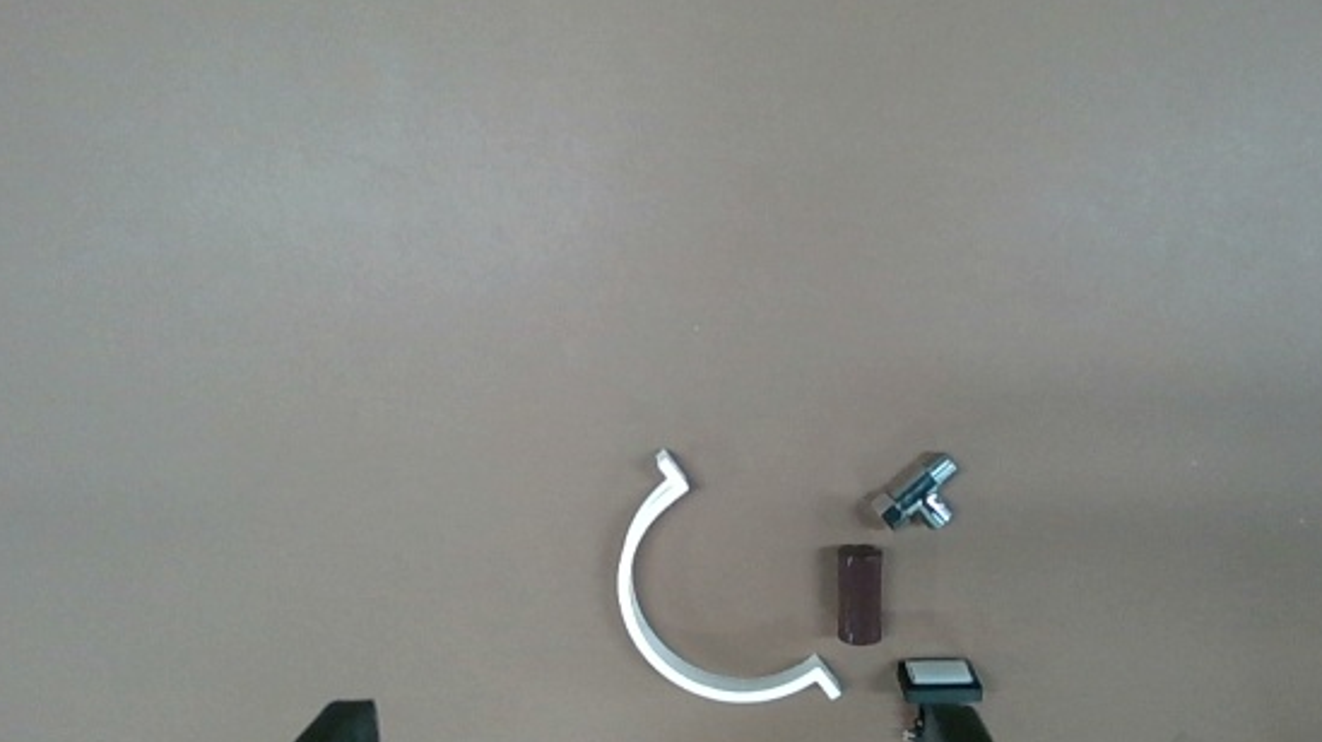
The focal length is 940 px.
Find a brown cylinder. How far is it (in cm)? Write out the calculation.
Location: (860, 562)
Edges: (859, 545), (859, 644)
Size in pixels = 644 - 545 = 99 px
Actual size ≈ 6.5 cm
Distance = focal length * actual size / size in pixels = 940 * 6.5 / 99 = 61.7 cm
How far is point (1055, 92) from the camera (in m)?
0.588
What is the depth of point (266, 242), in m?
0.602
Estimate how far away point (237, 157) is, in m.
0.594
